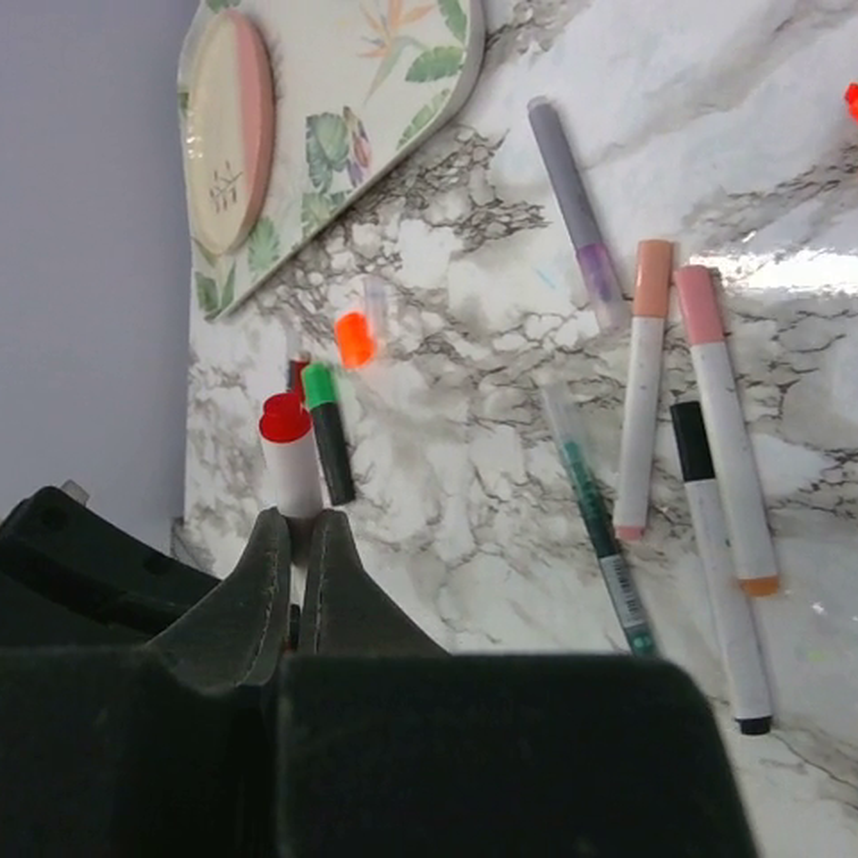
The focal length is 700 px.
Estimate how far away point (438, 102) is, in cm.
39.2
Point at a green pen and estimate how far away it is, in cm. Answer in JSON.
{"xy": [558, 406], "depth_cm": 32.4}
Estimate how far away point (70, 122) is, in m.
0.73
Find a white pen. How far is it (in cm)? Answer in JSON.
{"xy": [653, 254], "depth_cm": 27.6}
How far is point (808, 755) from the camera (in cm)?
24.0
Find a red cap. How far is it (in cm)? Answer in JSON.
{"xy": [285, 424], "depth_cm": 13.0}
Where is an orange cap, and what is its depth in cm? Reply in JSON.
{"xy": [353, 329], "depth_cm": 47.5}
